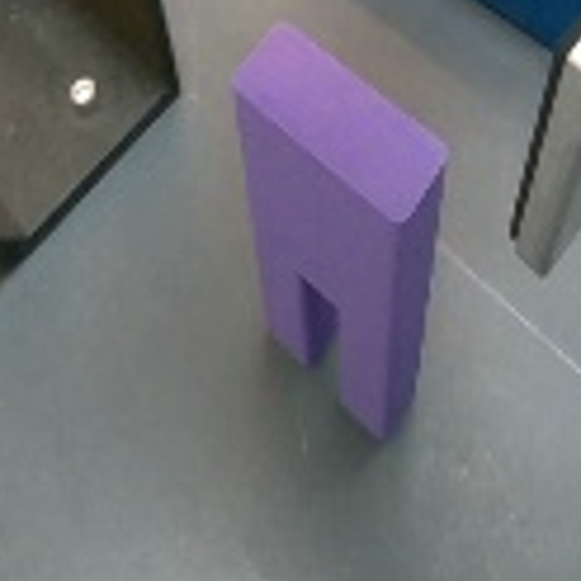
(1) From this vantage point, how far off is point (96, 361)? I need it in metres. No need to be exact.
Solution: Approx. 0.27 metres
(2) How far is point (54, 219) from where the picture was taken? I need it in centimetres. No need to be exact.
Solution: Approx. 29 centimetres
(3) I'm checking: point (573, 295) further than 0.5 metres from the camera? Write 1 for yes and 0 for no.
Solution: 0
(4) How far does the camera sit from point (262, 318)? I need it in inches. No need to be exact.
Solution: Approx. 11 inches
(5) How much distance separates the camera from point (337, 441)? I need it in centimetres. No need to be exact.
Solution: Approx. 25 centimetres
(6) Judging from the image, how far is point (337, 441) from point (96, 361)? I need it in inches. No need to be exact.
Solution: Approx. 3 inches
